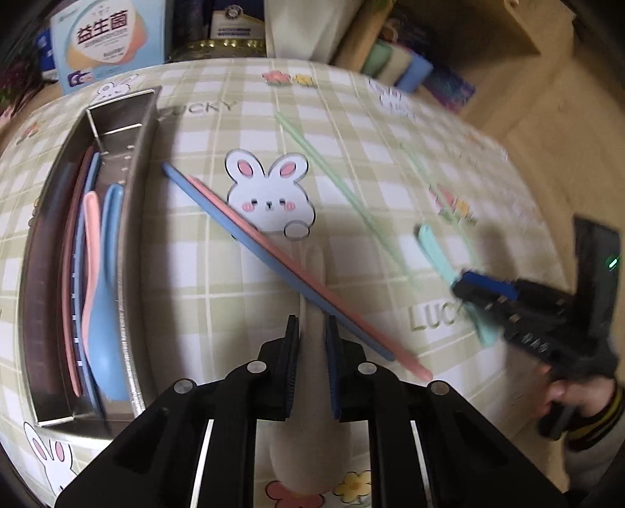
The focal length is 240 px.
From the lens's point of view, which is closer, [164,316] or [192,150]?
[164,316]

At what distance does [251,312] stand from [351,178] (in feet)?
0.494

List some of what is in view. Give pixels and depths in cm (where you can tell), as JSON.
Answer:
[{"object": "mint spoon", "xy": [434, 250], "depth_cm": 20.1}, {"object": "blue chopstick", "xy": [250, 242], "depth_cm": 15.8}, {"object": "cream spoon", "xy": [312, 441], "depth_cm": 8.5}, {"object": "steel tray", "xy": [134, 218], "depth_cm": 12.1}, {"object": "pink spoon", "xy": [91, 242]}, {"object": "checked tablecloth", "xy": [195, 273], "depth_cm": 14.2}]

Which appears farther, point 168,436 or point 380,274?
point 380,274

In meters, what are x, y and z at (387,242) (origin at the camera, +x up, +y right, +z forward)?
(0.014, 0.064, 0.195)

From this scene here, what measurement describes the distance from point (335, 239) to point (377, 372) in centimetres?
12.1

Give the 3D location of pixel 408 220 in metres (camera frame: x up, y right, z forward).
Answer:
(0.037, 0.094, 0.214)

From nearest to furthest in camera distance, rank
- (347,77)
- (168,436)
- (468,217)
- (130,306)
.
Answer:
(168,436) → (130,306) → (468,217) → (347,77)

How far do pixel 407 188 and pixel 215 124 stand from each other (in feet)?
0.692

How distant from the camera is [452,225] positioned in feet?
0.770

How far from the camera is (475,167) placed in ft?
1.103

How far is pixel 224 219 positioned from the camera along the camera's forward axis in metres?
0.159

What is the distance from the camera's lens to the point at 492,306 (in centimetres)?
15.0

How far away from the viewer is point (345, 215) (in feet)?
0.635

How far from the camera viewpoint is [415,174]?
0.251 meters

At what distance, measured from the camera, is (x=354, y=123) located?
0.858 ft

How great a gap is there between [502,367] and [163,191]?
36.7 centimetres

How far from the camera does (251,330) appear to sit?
13.9 cm
